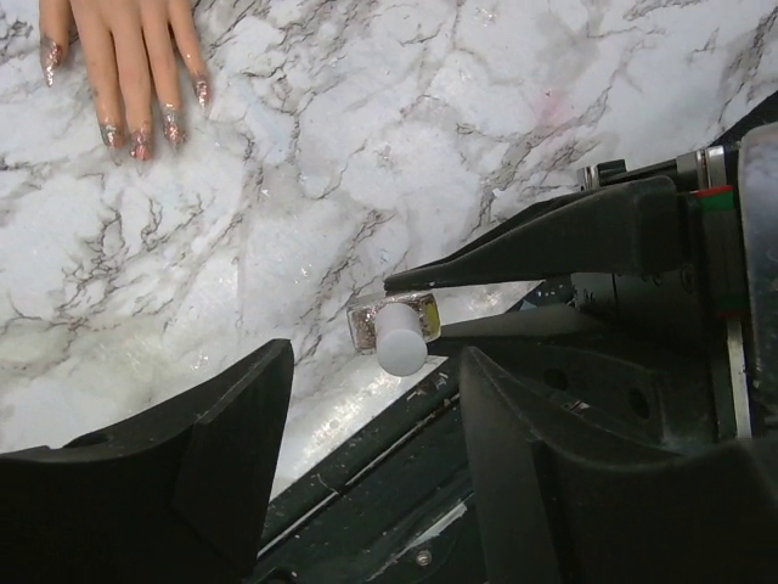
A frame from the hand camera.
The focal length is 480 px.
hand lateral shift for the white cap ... right 0.9 cm
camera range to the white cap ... 14.5 cm
